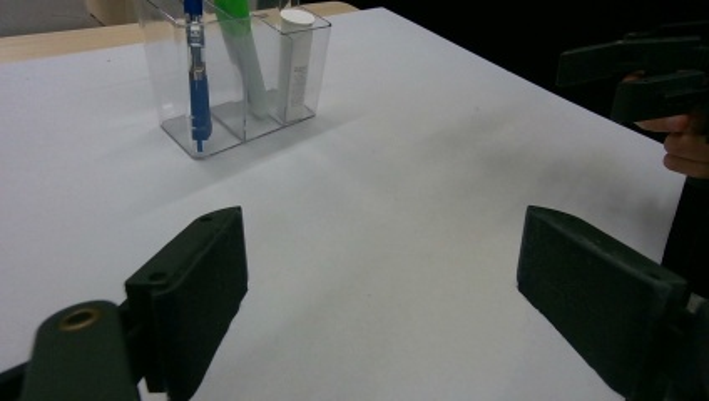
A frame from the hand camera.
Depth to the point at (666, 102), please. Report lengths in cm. 19.9 cm
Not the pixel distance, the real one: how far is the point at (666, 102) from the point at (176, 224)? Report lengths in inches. 11.6 in
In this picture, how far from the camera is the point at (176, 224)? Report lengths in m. 0.228 m
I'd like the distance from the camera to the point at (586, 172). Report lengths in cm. 38.0 cm
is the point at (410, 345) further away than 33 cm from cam No
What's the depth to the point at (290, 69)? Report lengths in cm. 28.1 cm
